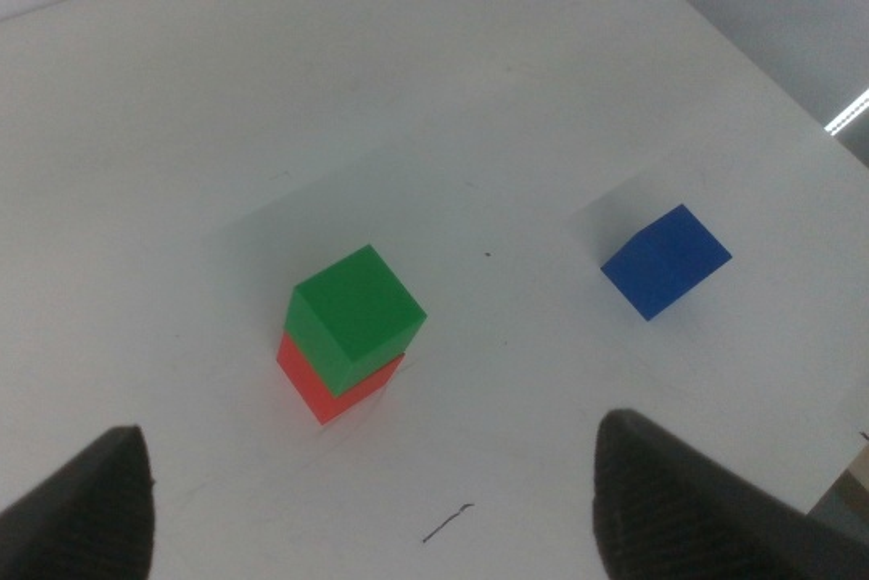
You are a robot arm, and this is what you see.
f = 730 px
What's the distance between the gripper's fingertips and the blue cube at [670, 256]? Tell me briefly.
My estimate: 42.6 cm.
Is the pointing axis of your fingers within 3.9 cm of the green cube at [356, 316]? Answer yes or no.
No
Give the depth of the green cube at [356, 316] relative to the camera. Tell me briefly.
The camera is 35.5 cm from the green cube at [356, 316].
